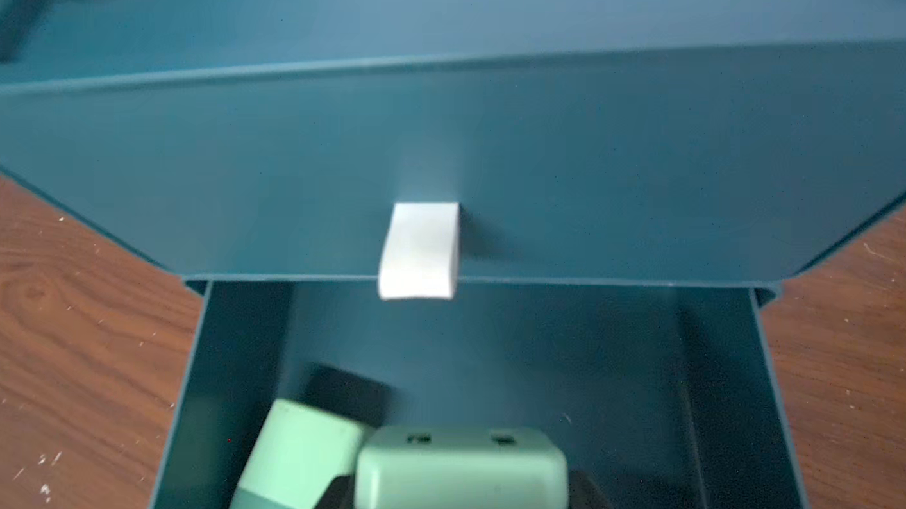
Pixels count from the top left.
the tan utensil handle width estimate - Not in the image.
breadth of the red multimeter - Red multimeter not visible.
